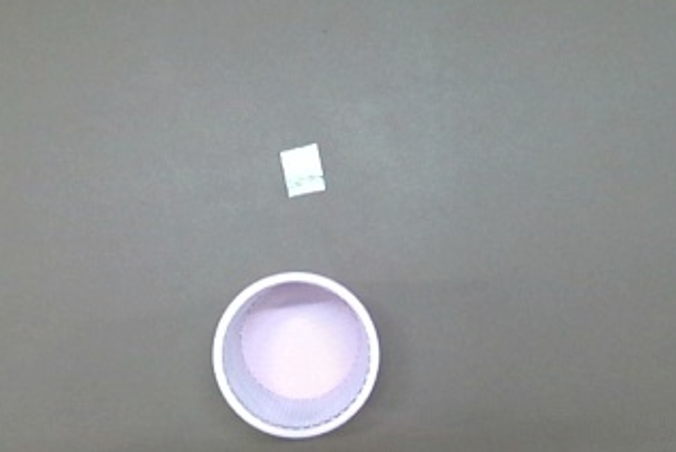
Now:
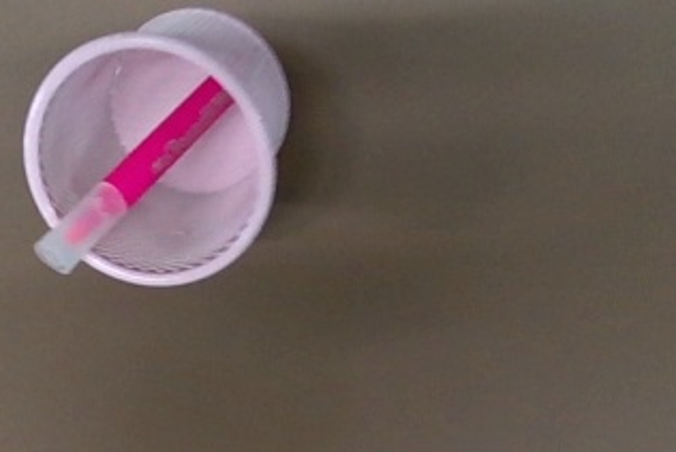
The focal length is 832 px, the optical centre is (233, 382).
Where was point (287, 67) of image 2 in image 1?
[369, 310]
